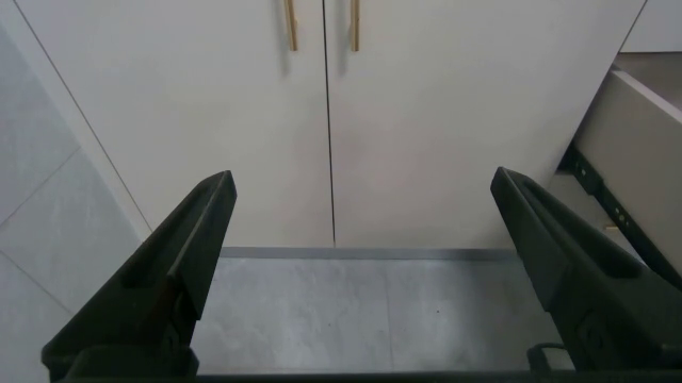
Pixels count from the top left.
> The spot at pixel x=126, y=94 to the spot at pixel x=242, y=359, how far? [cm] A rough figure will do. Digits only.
53
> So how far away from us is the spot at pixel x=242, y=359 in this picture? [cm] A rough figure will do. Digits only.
69
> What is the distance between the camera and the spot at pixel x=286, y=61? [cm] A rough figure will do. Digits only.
48
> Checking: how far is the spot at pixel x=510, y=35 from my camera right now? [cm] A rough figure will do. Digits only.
45
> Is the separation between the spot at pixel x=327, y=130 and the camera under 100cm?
yes
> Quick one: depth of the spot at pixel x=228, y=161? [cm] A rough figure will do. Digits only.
59
